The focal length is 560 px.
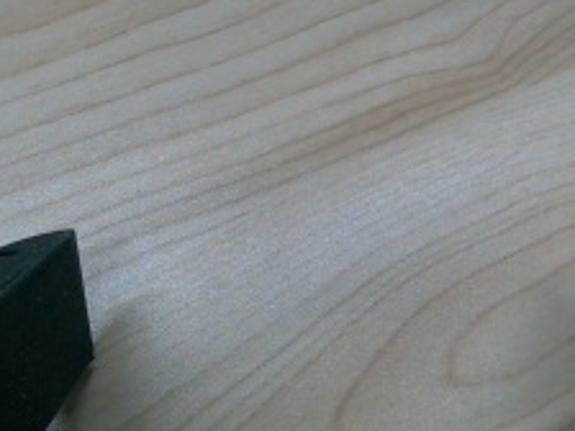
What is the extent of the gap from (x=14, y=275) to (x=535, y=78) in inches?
4.33

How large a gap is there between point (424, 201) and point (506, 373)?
3.5 centimetres

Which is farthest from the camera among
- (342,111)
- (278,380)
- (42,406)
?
(342,111)

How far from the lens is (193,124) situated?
11.8 cm

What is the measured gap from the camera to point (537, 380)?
3.63 inches

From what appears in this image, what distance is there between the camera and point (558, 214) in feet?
0.35

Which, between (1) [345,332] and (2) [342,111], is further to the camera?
(2) [342,111]

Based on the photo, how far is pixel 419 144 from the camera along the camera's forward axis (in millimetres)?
115

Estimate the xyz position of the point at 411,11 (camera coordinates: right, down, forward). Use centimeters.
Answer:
(2.9, -4.8, 13.2)

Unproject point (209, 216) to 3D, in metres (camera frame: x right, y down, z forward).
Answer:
(-0.015, 0.000, 0.108)

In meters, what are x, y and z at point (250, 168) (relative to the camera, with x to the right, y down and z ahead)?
(-0.007, -0.009, 0.113)

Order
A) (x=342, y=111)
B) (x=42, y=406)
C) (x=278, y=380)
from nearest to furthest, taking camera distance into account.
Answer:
(x=42, y=406)
(x=278, y=380)
(x=342, y=111)

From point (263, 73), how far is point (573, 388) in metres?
0.09

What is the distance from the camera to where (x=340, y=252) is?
0.341 feet

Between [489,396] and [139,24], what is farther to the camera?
[139,24]

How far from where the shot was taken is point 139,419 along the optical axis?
0.297 ft

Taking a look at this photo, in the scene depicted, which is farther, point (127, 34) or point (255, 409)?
point (127, 34)

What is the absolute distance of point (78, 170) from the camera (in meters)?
0.11

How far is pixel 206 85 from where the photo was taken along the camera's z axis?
123 millimetres

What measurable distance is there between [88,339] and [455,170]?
0.250ft

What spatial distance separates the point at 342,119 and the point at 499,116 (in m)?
0.03

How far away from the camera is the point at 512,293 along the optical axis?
9.9cm

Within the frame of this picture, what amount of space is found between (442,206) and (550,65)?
0.149 feet
